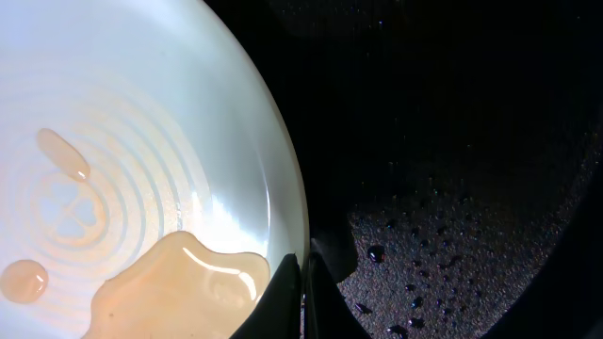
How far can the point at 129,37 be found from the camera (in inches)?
3.93

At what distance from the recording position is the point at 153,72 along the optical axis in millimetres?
102

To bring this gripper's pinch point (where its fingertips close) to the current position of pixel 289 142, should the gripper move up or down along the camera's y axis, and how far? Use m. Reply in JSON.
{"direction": "up", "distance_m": 0.043}

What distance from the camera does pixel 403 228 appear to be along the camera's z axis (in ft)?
0.361

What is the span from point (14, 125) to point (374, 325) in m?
0.154

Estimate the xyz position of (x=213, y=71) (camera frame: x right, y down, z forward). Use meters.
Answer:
(-0.028, -0.032, 0.101)

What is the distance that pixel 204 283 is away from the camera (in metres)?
0.119

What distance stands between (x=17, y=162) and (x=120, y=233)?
4.6 centimetres

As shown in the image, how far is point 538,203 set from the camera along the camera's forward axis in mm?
104

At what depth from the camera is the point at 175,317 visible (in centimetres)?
12.3

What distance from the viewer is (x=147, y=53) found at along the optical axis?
0.101 metres

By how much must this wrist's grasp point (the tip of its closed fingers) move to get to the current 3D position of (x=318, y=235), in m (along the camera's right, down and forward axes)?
(0.008, -0.010, 0.019)

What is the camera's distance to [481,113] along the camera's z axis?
100 mm

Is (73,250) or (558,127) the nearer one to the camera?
(558,127)

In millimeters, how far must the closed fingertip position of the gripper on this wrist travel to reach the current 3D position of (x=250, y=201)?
33

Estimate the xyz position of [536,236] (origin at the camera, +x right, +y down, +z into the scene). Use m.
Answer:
(0.084, 0.024, 0.107)

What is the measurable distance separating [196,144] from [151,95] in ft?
0.073

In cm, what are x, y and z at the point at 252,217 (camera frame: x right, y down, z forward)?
(-1.7, 1.8, 11.2)

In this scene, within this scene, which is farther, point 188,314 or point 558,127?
point 188,314

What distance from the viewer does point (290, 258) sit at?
8.8 cm

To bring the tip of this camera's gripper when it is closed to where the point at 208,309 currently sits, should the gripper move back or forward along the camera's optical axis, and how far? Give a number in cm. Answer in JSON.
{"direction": "forward", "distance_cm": 2.6}

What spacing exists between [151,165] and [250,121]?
4.0 cm

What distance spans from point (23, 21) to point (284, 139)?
0.317 feet

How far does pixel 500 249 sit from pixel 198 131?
115 mm

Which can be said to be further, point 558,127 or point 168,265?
point 168,265
